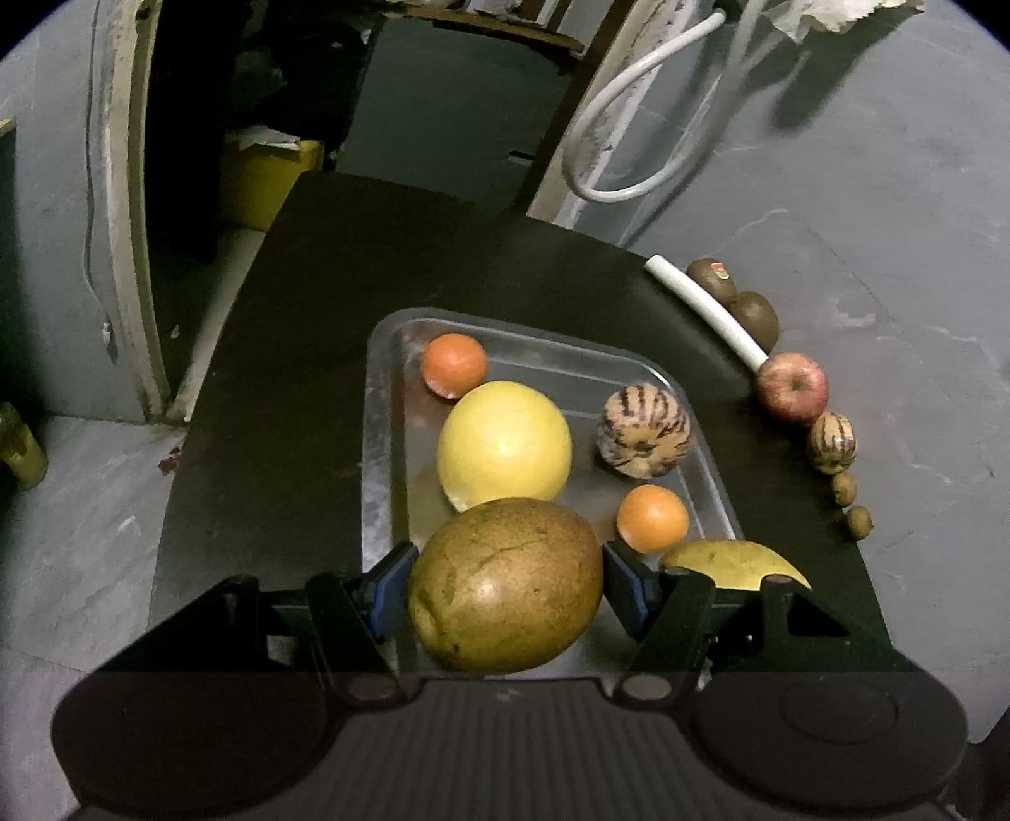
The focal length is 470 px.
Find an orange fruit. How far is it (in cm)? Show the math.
Location: (654, 520)
Edge pixels: (620, 535), (681, 501)
Size in pixels = sqrt((681 - 620)^2 + (535 - 501)^2) = 70 px
Physical size: about 3.3 cm
Distance from the camera = focal length * physical size / size in pixels = 470 * 3.3 / 70 = 22.2 cm
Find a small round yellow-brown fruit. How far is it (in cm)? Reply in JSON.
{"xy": [860, 523], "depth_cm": 31.1}
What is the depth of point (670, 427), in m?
0.226
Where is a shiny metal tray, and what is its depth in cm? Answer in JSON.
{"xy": [404, 503], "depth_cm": 19.7}
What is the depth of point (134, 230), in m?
0.544
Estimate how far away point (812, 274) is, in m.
0.393
